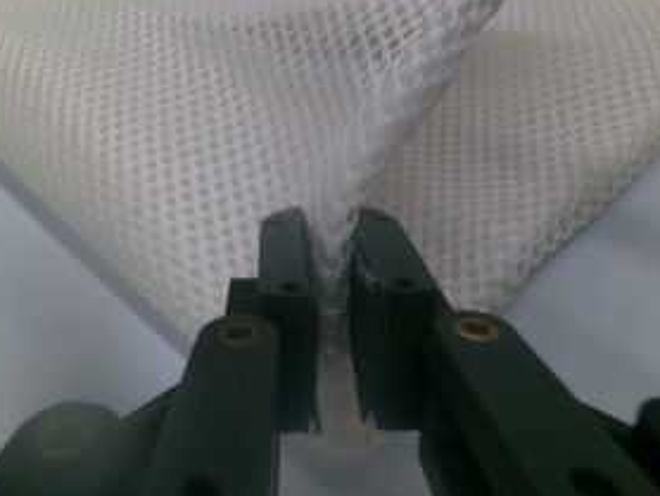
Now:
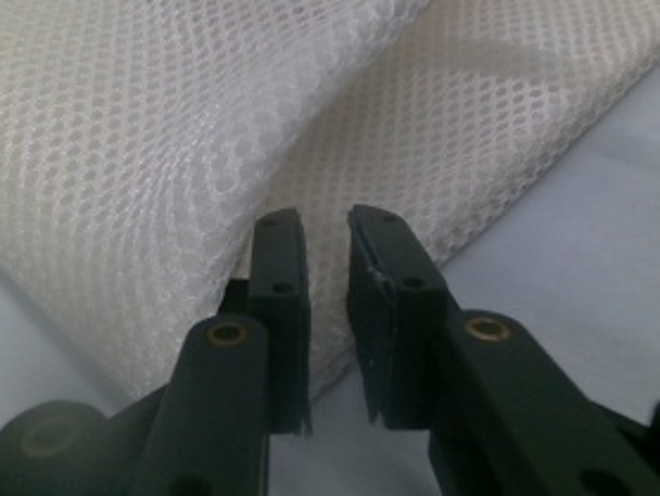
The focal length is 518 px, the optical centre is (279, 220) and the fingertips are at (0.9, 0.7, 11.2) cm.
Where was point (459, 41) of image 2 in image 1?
[526, 67]
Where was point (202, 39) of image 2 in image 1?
[288, 69]
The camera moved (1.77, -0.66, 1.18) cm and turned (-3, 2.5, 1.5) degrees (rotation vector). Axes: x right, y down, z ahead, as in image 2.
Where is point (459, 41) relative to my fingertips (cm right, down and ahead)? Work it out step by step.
Match in image 1: (526, 67)
Lens distortion: small
Corrected for the turn = (526, 67) rotated by (3, -2.5, -1.5) degrees = (498, 34)
Shift in x = 498 - 459 = 39 px
Pixels from centre = 498 - 279 = 219 px
Depth = (focal length * move right - pixels from centre * move ahead) / shift = (518 * 1.77 - 219 * 1.18) / 39 = (916.86 - 258.42) / 39 = 658.44 / 39 = 16.9 cm
Right of the camera = (x - centre x) * depth / focal length = (459 - 279) * 16.9 / 518 = 5.9 cm
Down from the camera = (y - centre y) * depth / focal length = (41 - 220) * 16.9 / 518 = -5.8 cm
From the fingertips = (right, down, depth) - fingertips = (5.9, -5.8, 16.9) - (0.9, 0.7, 11.2) = (5.0, -6.5, 5.7) cm
Between the fingers? no
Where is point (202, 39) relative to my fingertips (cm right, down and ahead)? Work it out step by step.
Match in image 1: (288, 69)
Lens distortion: small
Corrected for the turn = (288, 69) rotated by (3, -2.5, -1.5) degrees = (261, 39)
Shift in x = 261 - 202 = 59 px
Pixels from centre = 261 - 279 = -18 px
Depth = (focal length * move right - pixels from centre * move ahead) / shift = (518 * 1.77 - (-18) * 1.18) / 59 = (916.86 - (-21.24)) / 59 = 938.1 / 59 = 15.9 cm
Right of the camera = (x - centre x) * depth / focal length = (202 - 279) * 15.9 / 518 = -2.4 cm
Down from the camera = (y - centre y) * depth / focal length = (39 - 220) * 15.9 / 518 = -5.6 cm
From the fingertips = (right, down, depth) - fingertips = (-2.4, -5.6, 15.9) - (0.9, 0.7, 11.2) = (-3.3, -6.3, 4.7) cm
Between the fingers? no
